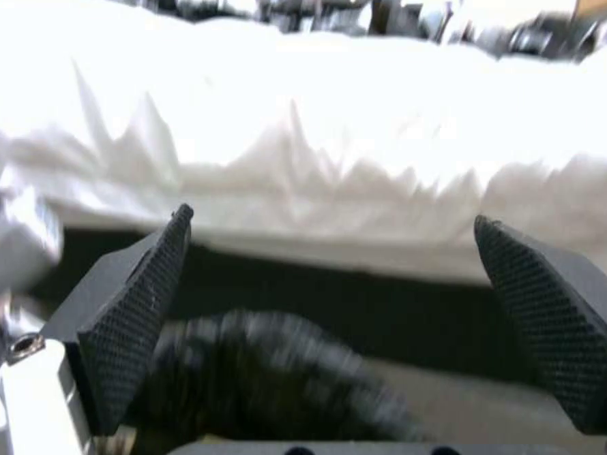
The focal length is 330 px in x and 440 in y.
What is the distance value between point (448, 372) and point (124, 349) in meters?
0.510

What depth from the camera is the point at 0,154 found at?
0.411 metres

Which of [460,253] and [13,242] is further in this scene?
[460,253]

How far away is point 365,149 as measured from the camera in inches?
15.29

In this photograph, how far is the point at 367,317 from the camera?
0.502 metres

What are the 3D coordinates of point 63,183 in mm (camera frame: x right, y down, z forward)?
(-309, -42, 429)

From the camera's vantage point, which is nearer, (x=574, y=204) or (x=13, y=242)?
(x=13, y=242)

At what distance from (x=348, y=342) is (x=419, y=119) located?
27.4 centimetres

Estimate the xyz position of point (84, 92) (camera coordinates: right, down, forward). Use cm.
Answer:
(-26.8, -12.4, 40.9)

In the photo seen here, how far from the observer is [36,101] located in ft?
1.333

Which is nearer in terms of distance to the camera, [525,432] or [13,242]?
[13,242]

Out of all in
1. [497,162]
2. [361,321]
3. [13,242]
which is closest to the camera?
[13,242]

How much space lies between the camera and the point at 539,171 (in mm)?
363

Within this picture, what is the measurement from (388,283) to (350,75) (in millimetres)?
223

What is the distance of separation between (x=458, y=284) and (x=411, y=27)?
0.957ft

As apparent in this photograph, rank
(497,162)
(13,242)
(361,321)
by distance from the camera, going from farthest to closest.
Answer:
(361,321) → (497,162) → (13,242)

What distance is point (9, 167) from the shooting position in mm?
420

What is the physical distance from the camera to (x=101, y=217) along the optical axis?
0.440 meters

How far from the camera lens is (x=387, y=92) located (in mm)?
392

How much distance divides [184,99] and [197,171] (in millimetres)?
67

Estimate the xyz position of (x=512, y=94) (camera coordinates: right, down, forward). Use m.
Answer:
(0.237, -0.114, 0.374)

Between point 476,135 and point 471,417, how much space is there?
1.049 ft

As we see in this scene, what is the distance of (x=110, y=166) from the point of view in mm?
416
